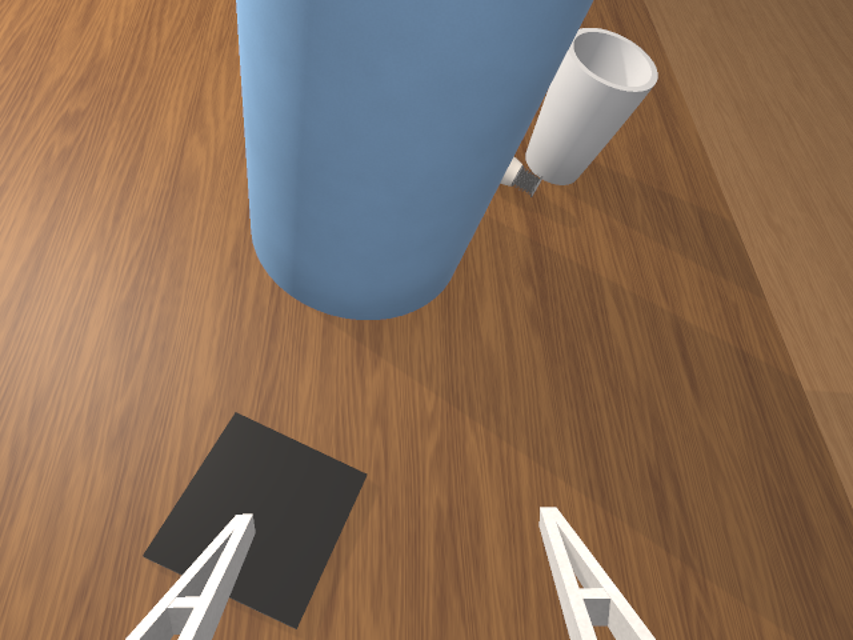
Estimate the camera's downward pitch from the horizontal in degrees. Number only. 56
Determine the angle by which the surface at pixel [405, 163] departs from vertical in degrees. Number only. 1
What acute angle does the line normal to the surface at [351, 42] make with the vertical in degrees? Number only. 89
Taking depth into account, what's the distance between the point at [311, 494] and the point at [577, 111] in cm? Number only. 28.4
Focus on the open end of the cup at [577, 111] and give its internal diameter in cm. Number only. 5.4
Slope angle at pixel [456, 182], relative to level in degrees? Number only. 89
